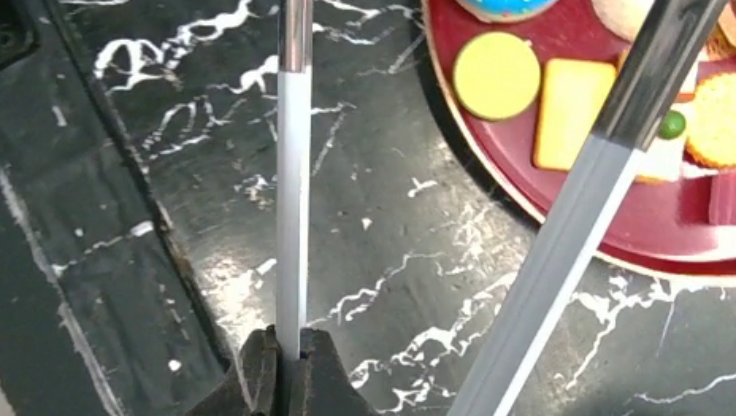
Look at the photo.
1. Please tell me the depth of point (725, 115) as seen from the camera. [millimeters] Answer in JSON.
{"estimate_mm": 361}
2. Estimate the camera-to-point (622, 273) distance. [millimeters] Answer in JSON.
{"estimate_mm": 374}
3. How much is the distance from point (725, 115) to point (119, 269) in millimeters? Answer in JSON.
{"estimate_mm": 327}
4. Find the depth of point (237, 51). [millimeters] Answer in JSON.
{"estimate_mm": 373}
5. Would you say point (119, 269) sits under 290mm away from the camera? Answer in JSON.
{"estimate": false}
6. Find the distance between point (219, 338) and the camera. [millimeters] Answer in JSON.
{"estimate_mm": 368}
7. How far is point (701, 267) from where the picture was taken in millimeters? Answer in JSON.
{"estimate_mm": 365}
